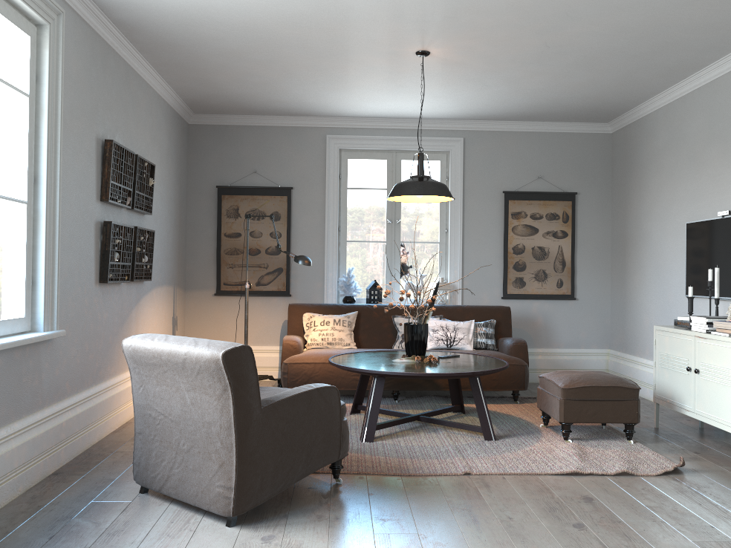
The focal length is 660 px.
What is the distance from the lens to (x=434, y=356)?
200 inches

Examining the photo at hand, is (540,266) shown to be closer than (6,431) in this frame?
No

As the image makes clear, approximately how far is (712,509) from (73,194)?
3.84 m

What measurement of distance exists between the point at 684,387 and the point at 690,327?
1.39ft

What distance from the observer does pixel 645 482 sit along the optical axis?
3.58m

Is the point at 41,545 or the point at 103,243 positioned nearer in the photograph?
the point at 41,545

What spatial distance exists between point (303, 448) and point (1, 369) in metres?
1.48

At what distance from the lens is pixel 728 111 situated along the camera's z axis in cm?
489

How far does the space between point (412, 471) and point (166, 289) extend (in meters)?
3.31

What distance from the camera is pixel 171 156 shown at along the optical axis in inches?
244

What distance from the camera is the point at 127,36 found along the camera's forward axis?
4.56 metres

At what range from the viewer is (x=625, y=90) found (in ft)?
18.7

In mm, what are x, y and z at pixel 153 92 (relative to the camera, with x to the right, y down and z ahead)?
(-1790, -1533, 5547)

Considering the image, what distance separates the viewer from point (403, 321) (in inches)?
239

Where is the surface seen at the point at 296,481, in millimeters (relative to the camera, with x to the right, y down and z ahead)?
(-330, 986, 3139)

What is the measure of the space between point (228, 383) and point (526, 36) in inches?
123

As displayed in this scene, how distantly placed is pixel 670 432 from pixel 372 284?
10.1 feet

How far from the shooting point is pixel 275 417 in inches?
119

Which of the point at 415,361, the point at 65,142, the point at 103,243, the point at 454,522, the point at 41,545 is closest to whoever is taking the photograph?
the point at 41,545

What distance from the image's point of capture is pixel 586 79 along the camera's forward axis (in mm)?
5408

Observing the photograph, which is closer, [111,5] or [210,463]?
[210,463]

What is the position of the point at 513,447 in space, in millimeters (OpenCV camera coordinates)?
(951, 1113, 4238)

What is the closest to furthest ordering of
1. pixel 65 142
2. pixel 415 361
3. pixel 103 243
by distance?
1. pixel 65 142
2. pixel 103 243
3. pixel 415 361
